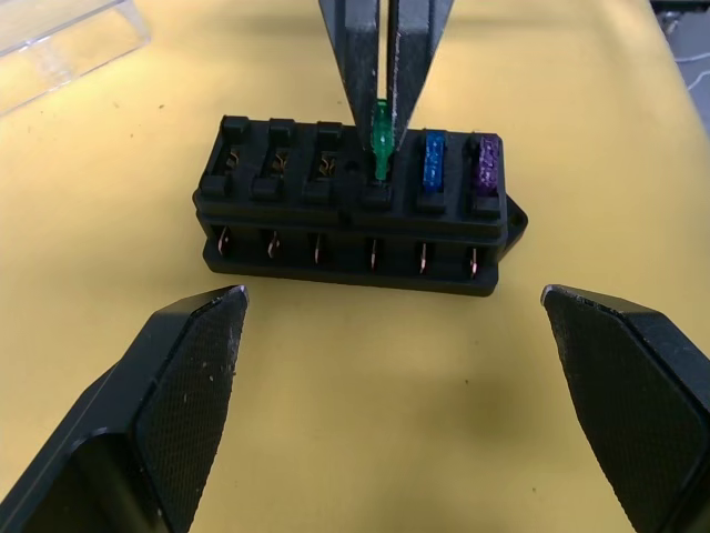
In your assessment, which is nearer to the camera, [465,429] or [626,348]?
[626,348]

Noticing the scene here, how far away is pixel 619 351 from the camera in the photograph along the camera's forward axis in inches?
2.91

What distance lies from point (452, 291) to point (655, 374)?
0.072 meters

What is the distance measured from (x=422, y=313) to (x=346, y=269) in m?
0.027

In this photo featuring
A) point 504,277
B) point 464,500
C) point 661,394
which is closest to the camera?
point 661,394

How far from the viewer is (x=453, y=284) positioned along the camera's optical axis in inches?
5.16

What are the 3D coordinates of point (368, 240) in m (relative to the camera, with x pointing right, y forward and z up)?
(0.004, 0.130, 0.006)

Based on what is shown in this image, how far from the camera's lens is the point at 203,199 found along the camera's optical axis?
0.126 meters

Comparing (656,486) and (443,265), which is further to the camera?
(443,265)

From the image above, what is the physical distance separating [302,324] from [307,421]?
1.16 inches

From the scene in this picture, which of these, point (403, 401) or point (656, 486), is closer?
point (656, 486)

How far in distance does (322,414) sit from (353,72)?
3.47 inches

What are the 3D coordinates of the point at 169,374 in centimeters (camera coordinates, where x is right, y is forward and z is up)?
(-2.8, 6.4, -1.7)

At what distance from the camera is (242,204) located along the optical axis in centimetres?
12.4

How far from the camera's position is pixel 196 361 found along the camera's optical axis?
73 mm

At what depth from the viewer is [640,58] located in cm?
19.4

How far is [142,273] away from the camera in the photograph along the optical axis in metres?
0.144

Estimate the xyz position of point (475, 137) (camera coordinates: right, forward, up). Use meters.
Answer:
(0.036, 0.131, 0.037)

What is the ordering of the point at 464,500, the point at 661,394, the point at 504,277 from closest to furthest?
1. the point at 661,394
2. the point at 464,500
3. the point at 504,277

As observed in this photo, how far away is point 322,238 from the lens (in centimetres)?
13.1

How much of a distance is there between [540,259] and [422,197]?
2.00 inches

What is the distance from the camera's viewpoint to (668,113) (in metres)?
0.176

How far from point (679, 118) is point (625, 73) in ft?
0.100
